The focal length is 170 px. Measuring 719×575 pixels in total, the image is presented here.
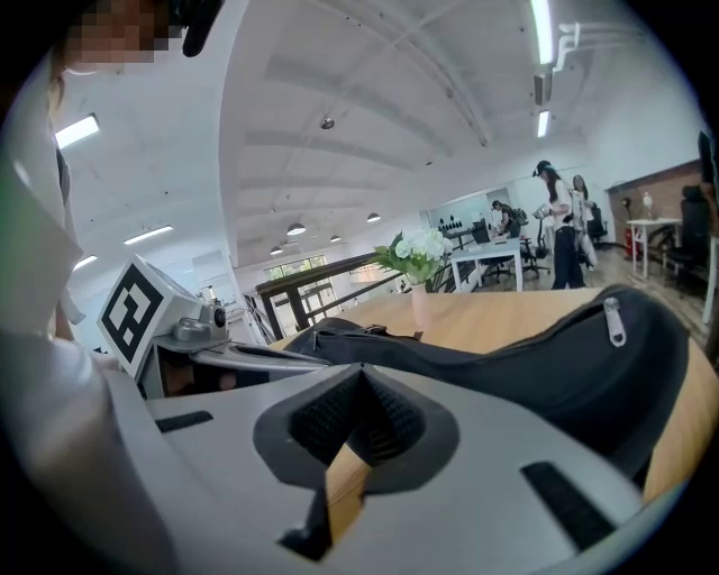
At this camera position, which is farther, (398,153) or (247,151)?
(398,153)

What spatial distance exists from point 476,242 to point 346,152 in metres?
3.57

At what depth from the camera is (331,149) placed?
10.814 ft

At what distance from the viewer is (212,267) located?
3800mm

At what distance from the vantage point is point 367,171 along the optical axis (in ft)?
15.09

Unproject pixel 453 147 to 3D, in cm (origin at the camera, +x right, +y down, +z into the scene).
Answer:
(273.7, -401.4, 387.2)

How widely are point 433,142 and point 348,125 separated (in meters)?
2.45

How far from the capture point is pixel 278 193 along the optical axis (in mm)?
4053

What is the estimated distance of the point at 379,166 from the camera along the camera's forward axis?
4495 millimetres

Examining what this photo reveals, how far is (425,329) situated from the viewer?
472 millimetres

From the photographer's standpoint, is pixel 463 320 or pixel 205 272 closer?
pixel 463 320

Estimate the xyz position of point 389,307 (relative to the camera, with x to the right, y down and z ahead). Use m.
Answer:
(0.128, 0.112, 0.761)

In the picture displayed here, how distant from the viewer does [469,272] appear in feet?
9.26

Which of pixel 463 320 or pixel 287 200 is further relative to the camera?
pixel 287 200

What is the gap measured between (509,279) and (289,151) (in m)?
4.99

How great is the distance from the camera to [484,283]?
104.70 inches

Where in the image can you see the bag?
(538, 358)

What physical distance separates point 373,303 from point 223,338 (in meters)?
0.78
